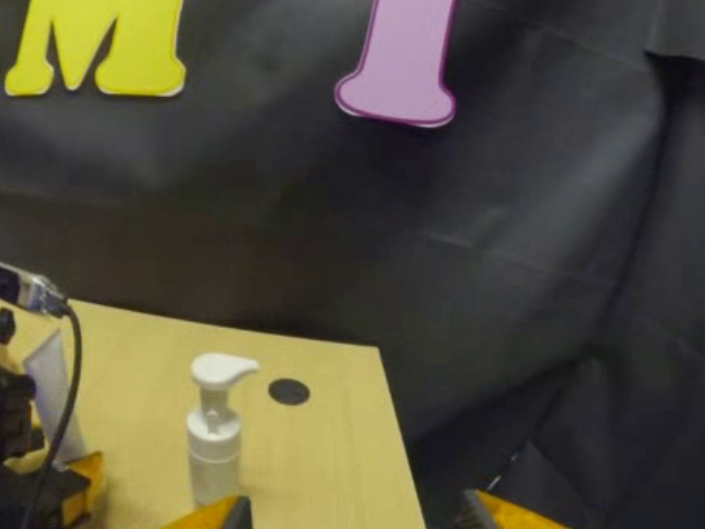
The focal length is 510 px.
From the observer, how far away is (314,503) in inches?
19.01

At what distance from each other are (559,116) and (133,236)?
0.723 m

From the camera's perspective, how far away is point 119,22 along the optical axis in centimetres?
64.7

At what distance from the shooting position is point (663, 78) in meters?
0.749

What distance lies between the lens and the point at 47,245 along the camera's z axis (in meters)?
0.778

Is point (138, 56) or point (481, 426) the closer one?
point (138, 56)

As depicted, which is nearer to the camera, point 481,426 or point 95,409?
point 95,409

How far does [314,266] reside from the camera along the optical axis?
0.812 metres

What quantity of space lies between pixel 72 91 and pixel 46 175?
164 millimetres

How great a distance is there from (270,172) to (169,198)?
0.545ft

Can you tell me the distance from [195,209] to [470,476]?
84.5cm

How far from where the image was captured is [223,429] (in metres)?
0.382

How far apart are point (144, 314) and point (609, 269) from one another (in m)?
0.832

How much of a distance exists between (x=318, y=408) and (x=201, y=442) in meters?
0.301

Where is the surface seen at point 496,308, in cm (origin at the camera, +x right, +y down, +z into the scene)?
(25.1, 8.1, 85.9)

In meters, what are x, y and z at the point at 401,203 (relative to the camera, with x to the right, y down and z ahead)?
(0.076, -0.108, 0.781)

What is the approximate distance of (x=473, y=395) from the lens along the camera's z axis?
0.930m

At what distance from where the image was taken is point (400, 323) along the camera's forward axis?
85.8cm

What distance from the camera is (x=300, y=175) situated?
0.754 m

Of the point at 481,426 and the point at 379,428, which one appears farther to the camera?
the point at 481,426

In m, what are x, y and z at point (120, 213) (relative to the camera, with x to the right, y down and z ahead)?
(-0.370, -0.103, 0.763)
